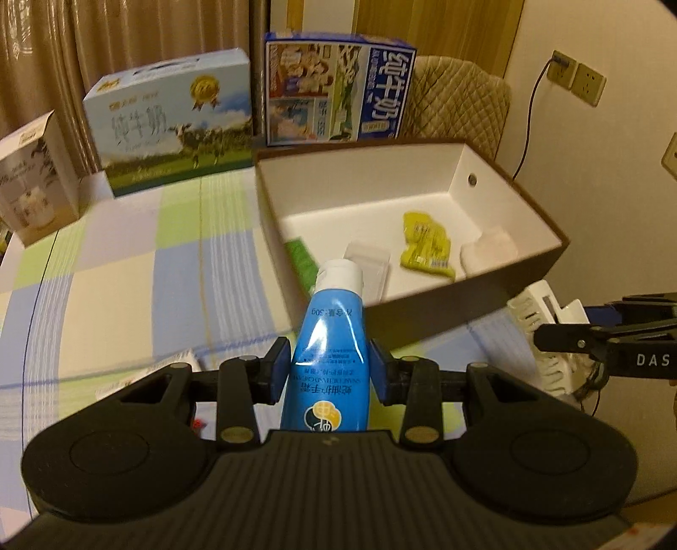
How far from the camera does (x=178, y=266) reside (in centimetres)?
39.0

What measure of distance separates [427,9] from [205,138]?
1.825ft

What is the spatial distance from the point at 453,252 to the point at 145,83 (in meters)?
0.532

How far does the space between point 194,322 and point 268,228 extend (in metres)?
0.139

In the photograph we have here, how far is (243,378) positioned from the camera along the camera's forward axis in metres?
0.089

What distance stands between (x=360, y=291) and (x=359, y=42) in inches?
19.64

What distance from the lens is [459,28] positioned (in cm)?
55.4

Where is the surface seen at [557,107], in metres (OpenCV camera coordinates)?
(0.594, -0.426, 0.591)

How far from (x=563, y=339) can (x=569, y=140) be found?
0.742 metres

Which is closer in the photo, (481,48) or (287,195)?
(287,195)

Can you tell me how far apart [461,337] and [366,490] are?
348 millimetres

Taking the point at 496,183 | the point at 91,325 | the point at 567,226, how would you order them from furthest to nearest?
1. the point at 567,226
2. the point at 496,183
3. the point at 91,325

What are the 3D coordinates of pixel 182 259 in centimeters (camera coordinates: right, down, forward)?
(-20.2, -1.3, 39.7)

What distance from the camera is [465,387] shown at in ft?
0.294

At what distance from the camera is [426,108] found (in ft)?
2.134

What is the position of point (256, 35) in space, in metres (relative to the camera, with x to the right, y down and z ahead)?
(-0.313, -0.983, 1.038)

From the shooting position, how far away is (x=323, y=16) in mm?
604

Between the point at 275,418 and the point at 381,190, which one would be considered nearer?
the point at 275,418

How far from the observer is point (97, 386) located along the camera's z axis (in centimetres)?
26.9

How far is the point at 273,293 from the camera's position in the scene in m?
0.378

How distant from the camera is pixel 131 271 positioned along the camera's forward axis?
0.375 m

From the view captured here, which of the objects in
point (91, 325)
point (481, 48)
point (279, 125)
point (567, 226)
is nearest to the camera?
point (91, 325)

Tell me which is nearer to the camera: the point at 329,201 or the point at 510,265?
the point at 510,265
